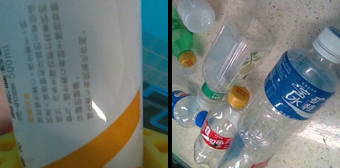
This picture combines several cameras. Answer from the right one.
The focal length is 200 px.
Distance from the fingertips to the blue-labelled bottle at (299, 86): 3.4 inches.
